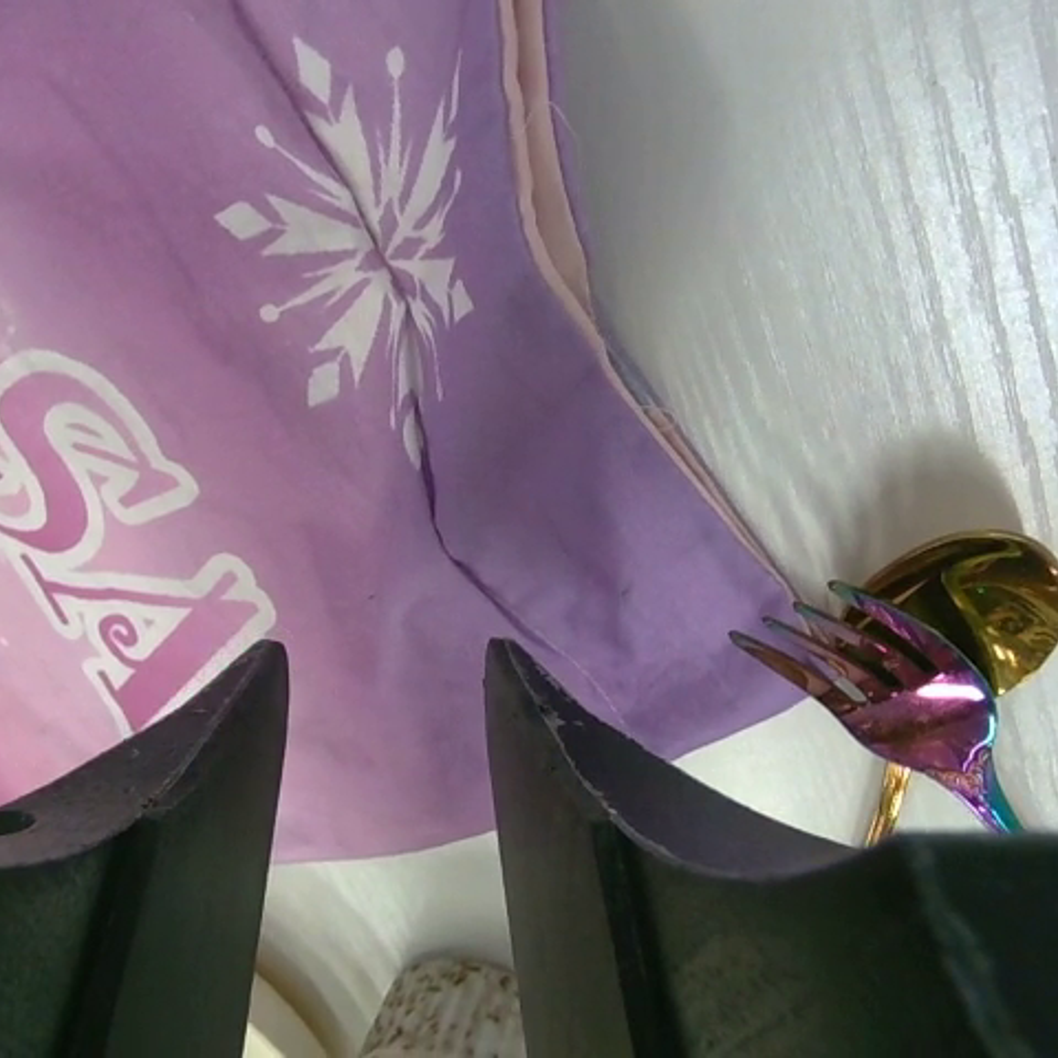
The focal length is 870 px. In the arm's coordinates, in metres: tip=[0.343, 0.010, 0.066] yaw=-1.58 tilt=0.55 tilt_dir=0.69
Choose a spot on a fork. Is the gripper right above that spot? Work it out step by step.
Fork: at (913, 699)
Where the gripper would land: (470, 533)
Offset right in the image ≈ 0.091 m
Offset up in the image ≈ -0.013 m
Image right, in the arm's axes = (cos(yaw), sin(yaw)) = (cos(-1.58), sin(-1.58)) = (-0.009, -1.000)
Image up, in the arm's axes = (-sin(yaw), cos(yaw)) = (1.000, -0.009)
Move = offset right × image right + offset up × image up = 0.091 × (-0.009, -1.000) + (-0.013) × (1.000, -0.009) = (-0.014, -0.091) m
Target = tip + move = (0.343, 0.010) + (-0.014, -0.091) = (0.329, -0.081) m
Distance to move = √((-0.014)² + (-0.091)²) = 0.092 m
Lined up (within 0.02 m)? 0.092 ≥ 0.02, so no
